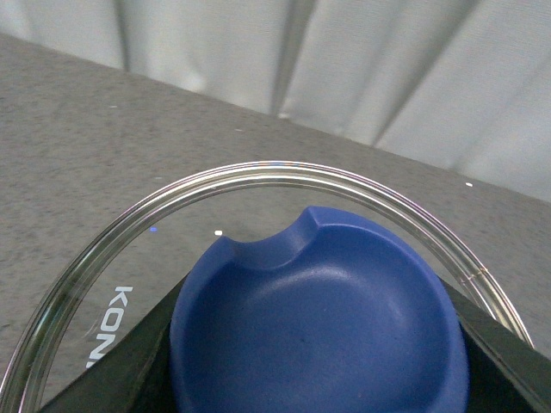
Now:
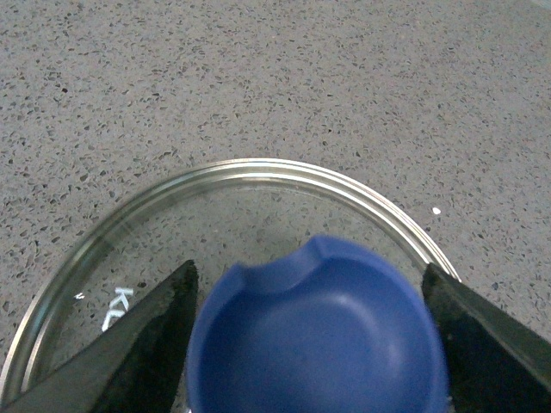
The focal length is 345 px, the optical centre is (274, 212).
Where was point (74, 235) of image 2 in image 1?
out of view
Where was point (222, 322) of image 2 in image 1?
on the gripper
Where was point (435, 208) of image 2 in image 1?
hidden
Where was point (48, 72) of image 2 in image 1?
out of view
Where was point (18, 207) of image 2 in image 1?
out of view
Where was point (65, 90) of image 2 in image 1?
out of view
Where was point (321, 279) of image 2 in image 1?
moved
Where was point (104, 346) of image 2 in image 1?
on the gripper
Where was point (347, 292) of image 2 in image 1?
moved
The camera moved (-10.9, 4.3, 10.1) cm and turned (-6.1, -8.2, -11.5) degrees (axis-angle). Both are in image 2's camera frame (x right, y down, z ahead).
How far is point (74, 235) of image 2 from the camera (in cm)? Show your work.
Match in image 1: out of view, so can't triangulate
Estimated depth ~ 12.8 cm
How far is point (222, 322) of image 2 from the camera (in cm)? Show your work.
Match in image 1: it moves with the camera, so can't triangulate
Estimated depth ~ 7.5 cm
